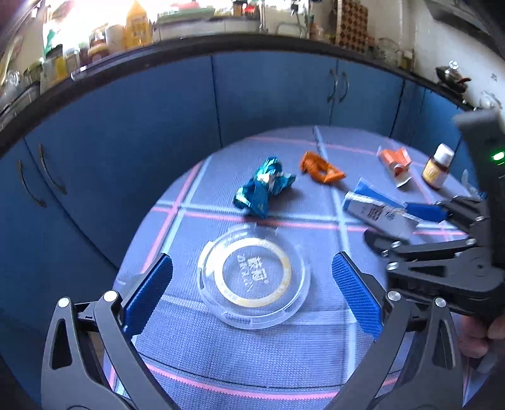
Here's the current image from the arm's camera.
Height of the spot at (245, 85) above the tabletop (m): 0.063
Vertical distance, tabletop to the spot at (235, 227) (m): 0.000
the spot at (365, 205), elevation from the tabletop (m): 0.018
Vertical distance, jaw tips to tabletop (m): 0.025
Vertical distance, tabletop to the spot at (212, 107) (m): 0.032
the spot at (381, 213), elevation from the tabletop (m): 0.019
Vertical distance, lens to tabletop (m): 0.143
